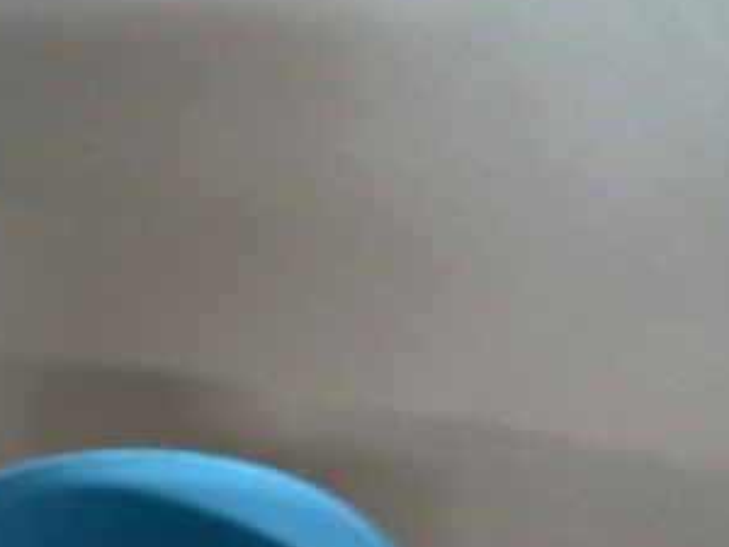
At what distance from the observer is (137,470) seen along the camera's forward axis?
0.154 meters

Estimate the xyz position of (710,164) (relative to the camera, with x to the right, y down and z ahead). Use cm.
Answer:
(6.5, -2.0, 19.6)

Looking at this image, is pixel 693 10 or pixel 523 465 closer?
pixel 693 10

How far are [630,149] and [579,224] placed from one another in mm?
17

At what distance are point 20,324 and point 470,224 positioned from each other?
9.8 cm

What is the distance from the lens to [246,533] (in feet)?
0.510

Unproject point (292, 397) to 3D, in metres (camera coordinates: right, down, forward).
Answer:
(-0.016, 0.027, 0.205)

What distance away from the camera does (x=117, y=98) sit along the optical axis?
7.45 inches

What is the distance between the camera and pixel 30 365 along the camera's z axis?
7.96 inches

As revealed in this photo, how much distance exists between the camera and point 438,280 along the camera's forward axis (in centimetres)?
20.0

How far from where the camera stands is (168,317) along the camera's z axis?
7.89 inches

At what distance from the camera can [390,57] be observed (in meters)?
0.189

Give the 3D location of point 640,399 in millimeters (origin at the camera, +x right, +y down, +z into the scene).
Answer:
(57, 27, 207)

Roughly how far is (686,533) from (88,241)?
0.145 metres

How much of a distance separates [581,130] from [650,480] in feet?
0.252

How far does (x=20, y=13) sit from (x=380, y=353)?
0.101 m

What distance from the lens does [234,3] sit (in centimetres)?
18.6

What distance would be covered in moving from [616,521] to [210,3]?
139 mm

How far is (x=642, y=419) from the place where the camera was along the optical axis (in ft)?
0.684
